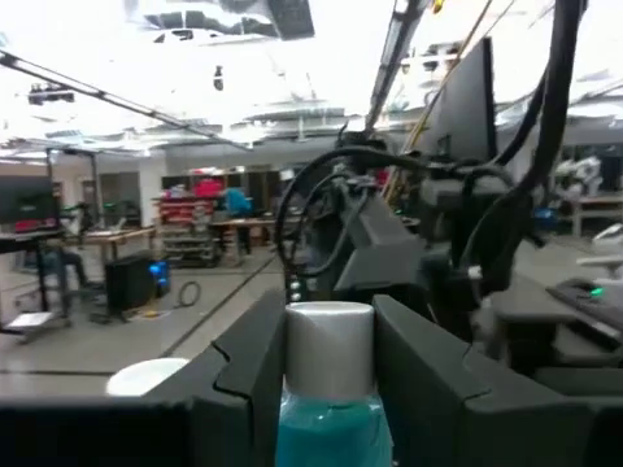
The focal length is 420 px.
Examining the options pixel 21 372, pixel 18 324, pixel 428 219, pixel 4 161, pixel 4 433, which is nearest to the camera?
pixel 4 433

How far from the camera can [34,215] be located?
3.743 meters

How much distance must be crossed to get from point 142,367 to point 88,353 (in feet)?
11.061

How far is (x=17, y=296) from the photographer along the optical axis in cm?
428.6

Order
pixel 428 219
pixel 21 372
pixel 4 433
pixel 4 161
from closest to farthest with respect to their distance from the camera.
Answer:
pixel 4 433, pixel 428 219, pixel 21 372, pixel 4 161

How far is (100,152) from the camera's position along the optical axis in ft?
18.351

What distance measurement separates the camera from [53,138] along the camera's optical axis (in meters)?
5.423

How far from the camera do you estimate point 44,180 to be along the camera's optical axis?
12.500 ft

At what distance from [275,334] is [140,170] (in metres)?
6.277

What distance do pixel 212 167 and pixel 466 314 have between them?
6.066m

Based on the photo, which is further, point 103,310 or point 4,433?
point 103,310

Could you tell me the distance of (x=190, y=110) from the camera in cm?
576.5

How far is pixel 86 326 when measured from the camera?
3.968 metres

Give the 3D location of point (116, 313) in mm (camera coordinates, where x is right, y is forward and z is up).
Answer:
(-2047, 4270, -834)

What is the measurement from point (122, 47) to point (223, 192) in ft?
7.638

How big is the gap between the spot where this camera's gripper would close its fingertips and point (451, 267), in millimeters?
108

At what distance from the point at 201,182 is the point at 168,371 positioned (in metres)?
5.717

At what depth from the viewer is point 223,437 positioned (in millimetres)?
47

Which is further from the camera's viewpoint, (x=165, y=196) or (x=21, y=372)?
(x=165, y=196)

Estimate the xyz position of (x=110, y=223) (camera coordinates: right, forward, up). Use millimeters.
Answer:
(-2586, 5264, 126)

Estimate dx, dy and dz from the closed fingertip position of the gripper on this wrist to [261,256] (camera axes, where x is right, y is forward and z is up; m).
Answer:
(-0.776, 6.285, -0.326)

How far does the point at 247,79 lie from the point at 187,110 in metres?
0.940

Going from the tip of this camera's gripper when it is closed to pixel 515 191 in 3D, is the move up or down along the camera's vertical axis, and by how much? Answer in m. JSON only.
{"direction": "up", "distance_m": 0.042}

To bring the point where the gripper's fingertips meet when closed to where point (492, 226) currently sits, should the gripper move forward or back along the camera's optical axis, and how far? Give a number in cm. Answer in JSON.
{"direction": "forward", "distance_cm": 12.4}

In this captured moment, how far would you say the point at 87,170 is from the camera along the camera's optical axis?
556.4 cm

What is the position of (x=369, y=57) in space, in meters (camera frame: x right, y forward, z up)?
(0.637, 4.741, 1.966)
